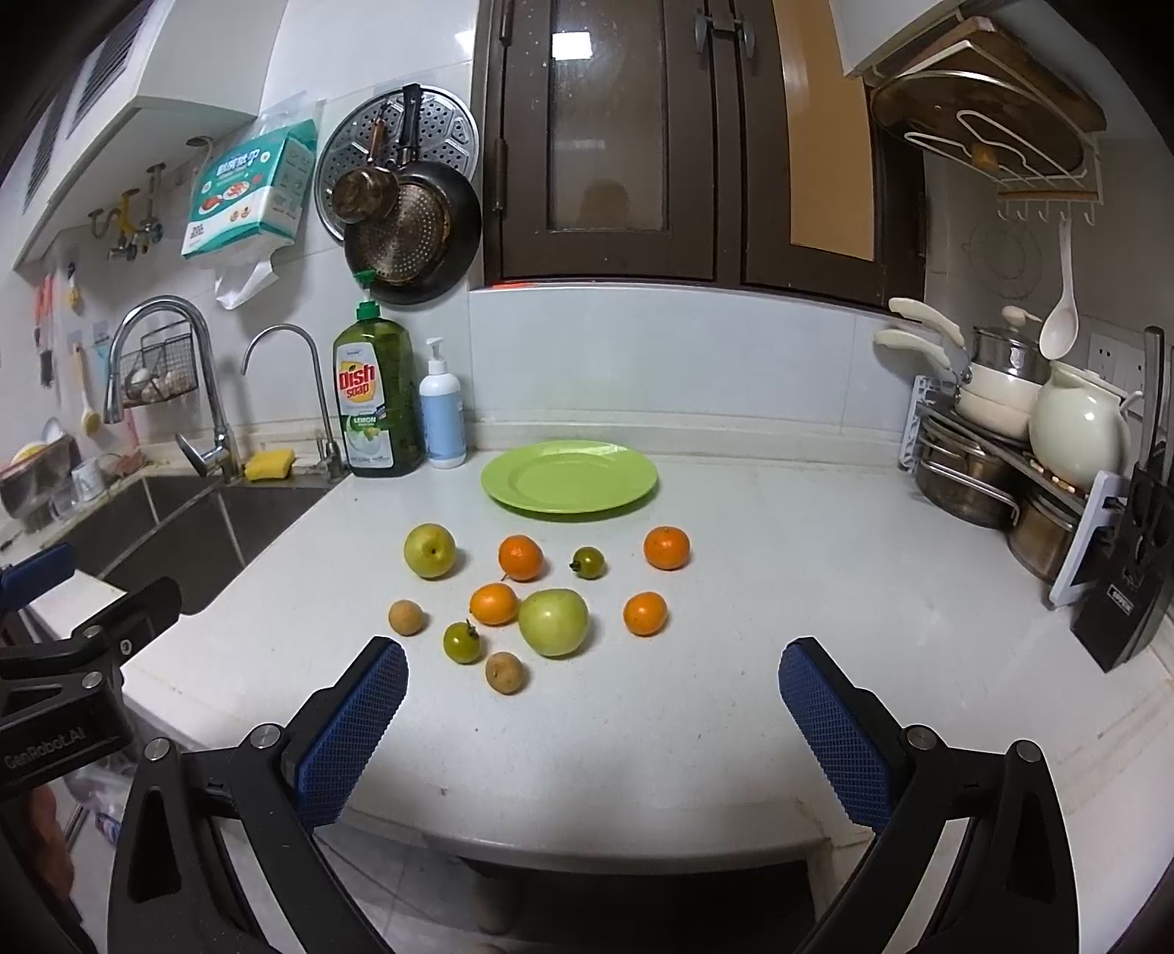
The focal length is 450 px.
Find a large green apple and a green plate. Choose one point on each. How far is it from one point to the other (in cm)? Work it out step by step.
Large green apple: pixel (555, 621), depth ≈ 29.6 cm
Green plate: pixel (569, 481), depth ≈ 57.5 cm
Difference in the image plane ≈ 10.8 cm
Depth difference = 57.5 - 29.6 = 27.9 cm
Straight-line distance = √(difference in the image plane² + depth difference²) = √(10.8² + 27.9²) = 29.9 cm
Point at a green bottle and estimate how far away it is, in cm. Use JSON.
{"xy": [376, 396], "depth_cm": 54.3}
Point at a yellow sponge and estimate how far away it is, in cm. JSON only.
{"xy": [268, 464], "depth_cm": 63.9}
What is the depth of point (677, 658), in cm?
31.2
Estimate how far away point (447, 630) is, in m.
0.305
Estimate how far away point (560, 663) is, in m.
0.308
